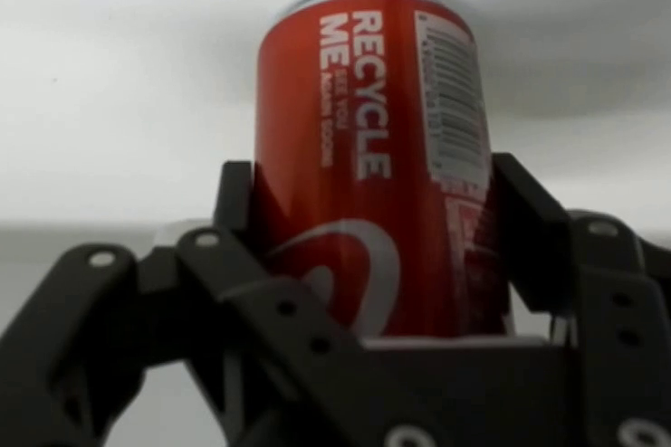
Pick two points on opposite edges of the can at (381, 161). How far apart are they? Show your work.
Real size ≈ 5.1 cm
Edges: (255, 169), (490, 155)
Apparent size = sqrt((490 - 255)^2 + (169 - 155)^2) = 235 px
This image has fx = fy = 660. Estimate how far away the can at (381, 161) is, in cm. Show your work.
Depth = focal length * real size / apparent size = 660 * 5.1 / 235 = 14.3 cm
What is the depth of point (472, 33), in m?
0.165
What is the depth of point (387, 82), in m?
0.141
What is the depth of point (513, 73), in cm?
18.4
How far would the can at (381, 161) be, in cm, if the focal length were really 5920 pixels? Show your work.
Depth = focal length * real size / apparent size = 5920 * 5.1 / 235 = 128.5 cm
